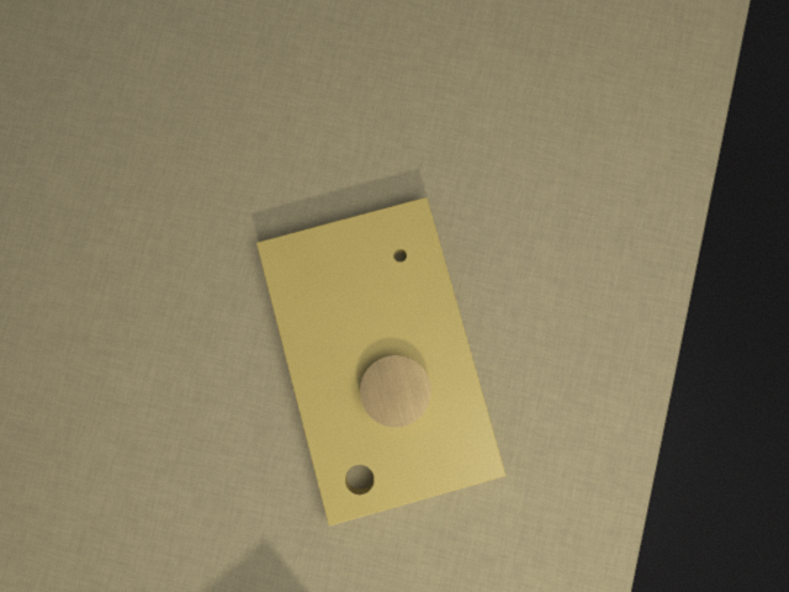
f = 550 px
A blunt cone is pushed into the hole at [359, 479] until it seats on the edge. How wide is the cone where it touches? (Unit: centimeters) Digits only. 1.9
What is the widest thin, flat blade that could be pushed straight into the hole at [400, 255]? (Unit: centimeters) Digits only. 0.9
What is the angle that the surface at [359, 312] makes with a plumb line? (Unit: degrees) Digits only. 90
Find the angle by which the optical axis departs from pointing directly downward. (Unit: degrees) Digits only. 5
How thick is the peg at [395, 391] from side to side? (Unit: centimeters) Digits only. 4.5
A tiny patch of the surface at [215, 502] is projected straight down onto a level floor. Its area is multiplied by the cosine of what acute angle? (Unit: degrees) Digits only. 0
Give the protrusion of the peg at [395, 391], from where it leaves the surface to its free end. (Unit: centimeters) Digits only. 0.7
